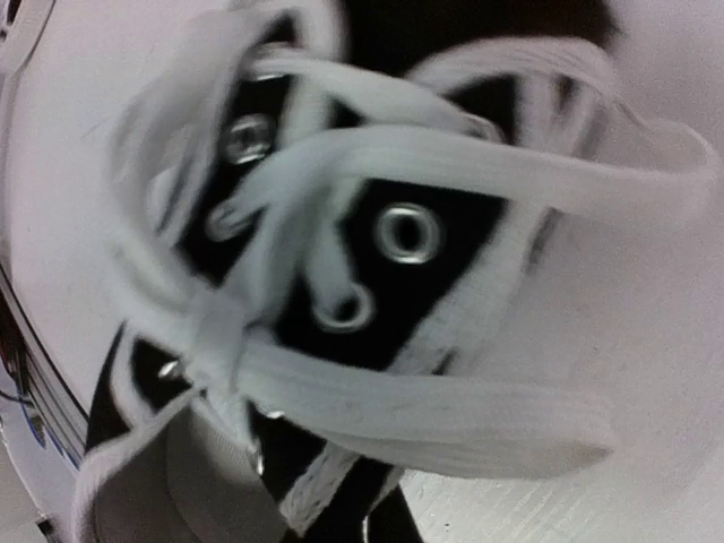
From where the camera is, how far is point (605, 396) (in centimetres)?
8.8

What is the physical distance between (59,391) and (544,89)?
0.38 m

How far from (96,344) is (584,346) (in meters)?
0.26

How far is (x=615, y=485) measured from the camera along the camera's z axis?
3.43 inches

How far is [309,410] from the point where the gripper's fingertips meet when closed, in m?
0.02

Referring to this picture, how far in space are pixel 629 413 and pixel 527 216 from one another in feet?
0.21

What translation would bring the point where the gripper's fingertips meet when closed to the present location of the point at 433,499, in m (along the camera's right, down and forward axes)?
(0.025, 0.026, 0.022)

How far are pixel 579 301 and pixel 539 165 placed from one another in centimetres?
3.6

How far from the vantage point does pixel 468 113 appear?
94mm

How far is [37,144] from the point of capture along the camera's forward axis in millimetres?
240

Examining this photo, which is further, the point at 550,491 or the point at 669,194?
the point at 550,491

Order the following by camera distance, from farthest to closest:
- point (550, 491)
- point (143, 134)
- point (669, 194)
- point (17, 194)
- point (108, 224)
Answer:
point (17, 194) > point (108, 224) > point (143, 134) > point (550, 491) > point (669, 194)

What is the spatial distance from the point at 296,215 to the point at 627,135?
0.09 metres

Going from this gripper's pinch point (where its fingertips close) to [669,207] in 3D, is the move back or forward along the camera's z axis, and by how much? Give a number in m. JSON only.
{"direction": "back", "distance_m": 0.019}

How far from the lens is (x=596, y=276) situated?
8.7cm

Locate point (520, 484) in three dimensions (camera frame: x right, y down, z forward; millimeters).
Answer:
(52, 66, 101)

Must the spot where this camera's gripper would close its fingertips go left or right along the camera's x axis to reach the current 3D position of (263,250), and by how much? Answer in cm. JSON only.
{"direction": "left", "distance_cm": 2.9}

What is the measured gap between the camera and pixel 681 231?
0.07 meters

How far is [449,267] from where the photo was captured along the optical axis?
10.0 cm

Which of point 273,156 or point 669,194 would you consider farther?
point 273,156

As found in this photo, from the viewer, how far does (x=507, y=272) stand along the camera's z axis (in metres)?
0.10

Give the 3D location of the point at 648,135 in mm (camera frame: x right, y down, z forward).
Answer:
(75, -35, 75)

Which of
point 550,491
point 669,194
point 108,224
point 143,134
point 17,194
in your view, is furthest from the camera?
point 17,194

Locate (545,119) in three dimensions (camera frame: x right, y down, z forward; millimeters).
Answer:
(49, -39, 86)

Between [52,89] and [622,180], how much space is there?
358 mm

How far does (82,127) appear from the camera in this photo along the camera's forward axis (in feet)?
0.64
